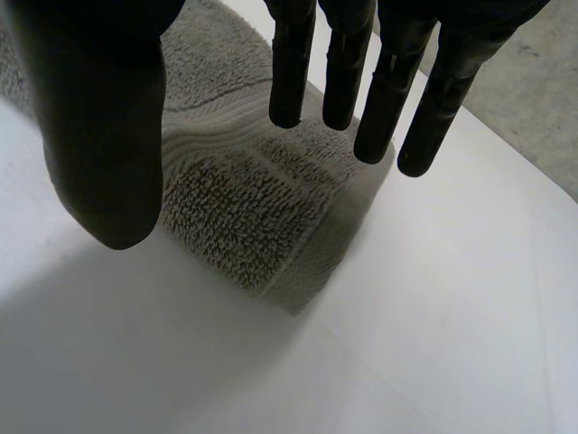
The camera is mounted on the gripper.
<question>Depth of point (496, 157) from the viewer? Roughly is fine. Write numbers in words.</question>
<answer>forty-nine centimetres</answer>
<question>What is the depth value of point (486, 93)? Roughly is fine. Write numbers in words.</question>
<answer>fifty-five centimetres</answer>
<question>From where this photo was taken, how far away is point (554, 43)? Roughly is fine. Write numbers in words.</question>
<answer>forty-nine centimetres</answer>
<question>Along the viewing direction, how far away is point (547, 46)? Roughly is fine. Write numbers in words.</question>
<answer>forty-nine centimetres</answer>
